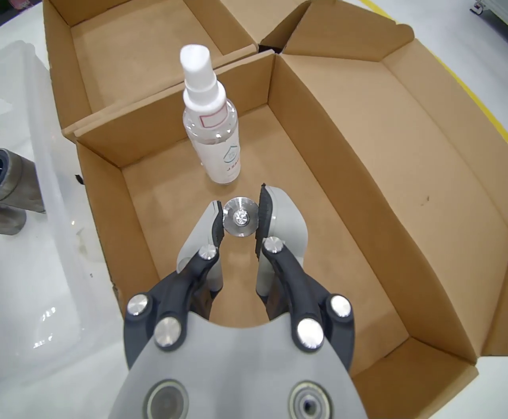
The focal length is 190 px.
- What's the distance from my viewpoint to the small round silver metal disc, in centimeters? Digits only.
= 13.1
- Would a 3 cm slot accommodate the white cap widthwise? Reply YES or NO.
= YES
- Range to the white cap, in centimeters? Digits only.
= 9.5
